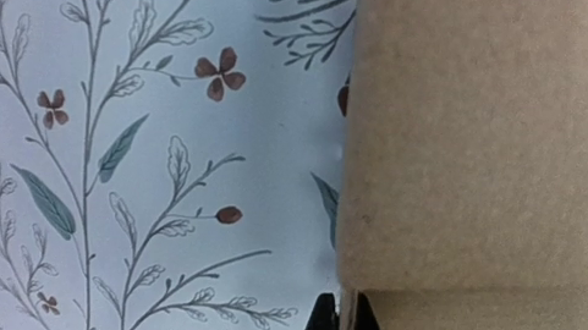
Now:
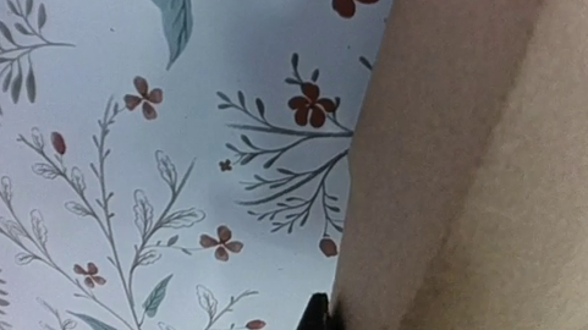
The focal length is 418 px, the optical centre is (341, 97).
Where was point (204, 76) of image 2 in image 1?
out of view
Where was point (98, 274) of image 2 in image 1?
[62, 107]
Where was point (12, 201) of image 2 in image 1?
[6, 2]
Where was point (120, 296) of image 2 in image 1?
[77, 143]
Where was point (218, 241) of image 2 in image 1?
[217, 68]
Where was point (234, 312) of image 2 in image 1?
[207, 187]
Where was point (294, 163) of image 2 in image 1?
out of view
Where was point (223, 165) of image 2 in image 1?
out of view
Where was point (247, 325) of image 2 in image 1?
[218, 213]
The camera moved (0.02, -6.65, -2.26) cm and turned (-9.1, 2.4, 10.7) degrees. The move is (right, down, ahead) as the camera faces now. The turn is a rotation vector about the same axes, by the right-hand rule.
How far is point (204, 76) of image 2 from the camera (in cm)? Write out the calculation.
In image 1: out of view, so can't triangulate
Depth ≈ 11.2 cm
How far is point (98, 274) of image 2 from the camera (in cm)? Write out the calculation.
In image 1: (62, 107)
Lens distortion: too large to triangulate
Depth ≈ 13.4 cm
